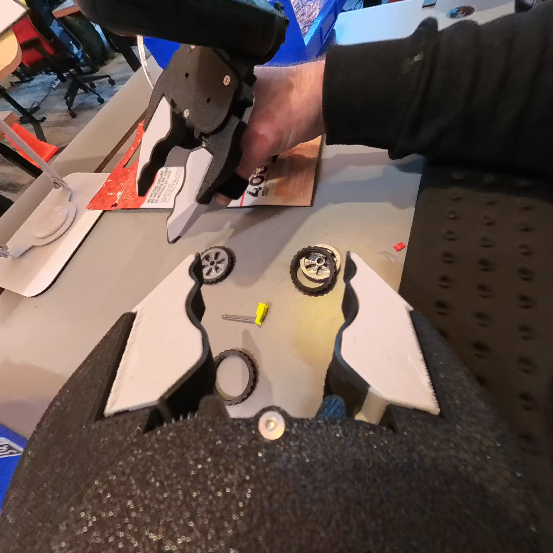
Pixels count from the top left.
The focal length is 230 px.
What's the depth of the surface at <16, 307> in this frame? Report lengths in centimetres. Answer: The surface at <16, 307> sits about 31.5 cm away.
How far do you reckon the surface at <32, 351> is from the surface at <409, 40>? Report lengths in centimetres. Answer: Roughly 47.7 cm.
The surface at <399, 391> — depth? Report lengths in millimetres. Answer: 62 mm.
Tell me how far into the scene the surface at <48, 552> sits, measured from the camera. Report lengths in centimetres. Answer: It's roughly 3.6 cm from the lens.
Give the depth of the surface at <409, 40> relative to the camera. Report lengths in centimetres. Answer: 16.9 cm, roughly.
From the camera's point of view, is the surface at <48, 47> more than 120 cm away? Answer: yes
